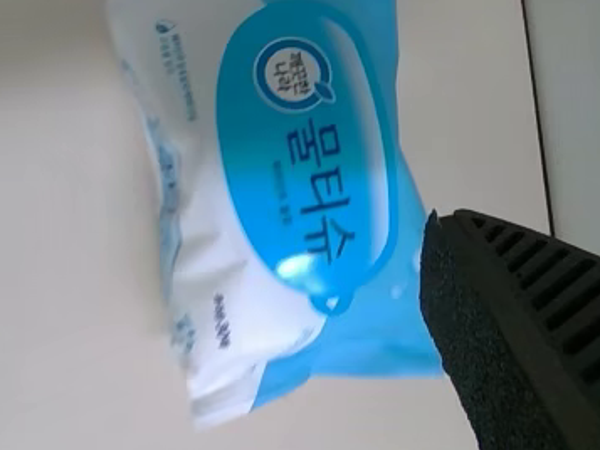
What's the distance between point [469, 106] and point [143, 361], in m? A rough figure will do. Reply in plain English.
Taking depth into account, point [469, 106] and point [143, 361] are 0.15 metres apart.
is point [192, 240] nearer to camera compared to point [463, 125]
Yes
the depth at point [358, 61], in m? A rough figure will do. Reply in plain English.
From the lens, point [358, 61] is about 0.17 metres away.
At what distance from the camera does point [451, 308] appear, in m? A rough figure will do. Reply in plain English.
Relative to the camera, point [451, 308] sits at a depth of 0.11 metres.
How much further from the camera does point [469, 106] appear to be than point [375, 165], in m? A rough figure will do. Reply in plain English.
Point [469, 106] is more remote from the camera than point [375, 165] by 0.07 metres.
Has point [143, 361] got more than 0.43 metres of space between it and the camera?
No
